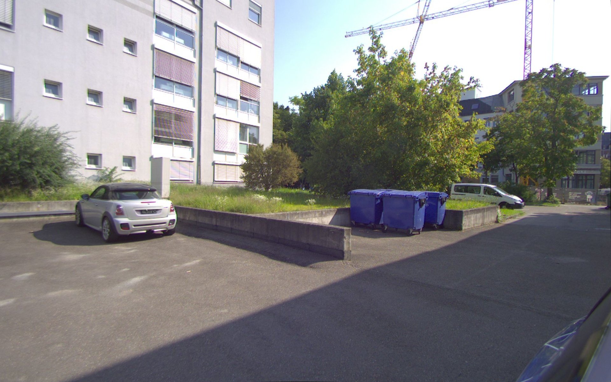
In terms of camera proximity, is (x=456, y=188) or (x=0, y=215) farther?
(x=456, y=188)

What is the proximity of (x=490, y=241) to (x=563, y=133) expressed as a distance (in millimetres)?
31199

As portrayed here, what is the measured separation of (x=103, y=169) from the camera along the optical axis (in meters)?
16.2

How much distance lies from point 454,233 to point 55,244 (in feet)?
36.5

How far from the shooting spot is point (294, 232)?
22.4 feet

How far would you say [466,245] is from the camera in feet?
27.2

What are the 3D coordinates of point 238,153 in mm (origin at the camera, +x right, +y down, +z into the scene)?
(-4675, -2451, 23651)

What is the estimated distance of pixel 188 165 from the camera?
65.9ft

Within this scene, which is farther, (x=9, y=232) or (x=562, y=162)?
(x=562, y=162)

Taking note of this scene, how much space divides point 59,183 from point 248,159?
1142cm

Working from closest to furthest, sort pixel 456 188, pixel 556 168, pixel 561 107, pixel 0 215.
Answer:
pixel 0 215 < pixel 456 188 < pixel 556 168 < pixel 561 107

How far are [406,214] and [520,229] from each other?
550cm

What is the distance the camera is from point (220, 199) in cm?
977

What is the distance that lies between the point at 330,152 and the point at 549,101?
1253 inches

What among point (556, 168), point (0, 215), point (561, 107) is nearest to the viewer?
point (0, 215)

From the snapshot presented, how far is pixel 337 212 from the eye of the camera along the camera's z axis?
1085 cm

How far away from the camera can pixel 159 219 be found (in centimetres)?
809

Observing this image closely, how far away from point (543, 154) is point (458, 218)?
31.8 meters

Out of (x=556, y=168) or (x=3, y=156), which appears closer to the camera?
(x=3, y=156)

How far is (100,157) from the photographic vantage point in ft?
53.3

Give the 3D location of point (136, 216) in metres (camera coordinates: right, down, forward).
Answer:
(-4.06, 0.68, 7.75)

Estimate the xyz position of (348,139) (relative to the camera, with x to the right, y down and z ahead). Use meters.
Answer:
(2.29, -2.20, 15.26)

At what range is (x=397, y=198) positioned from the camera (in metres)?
10.0
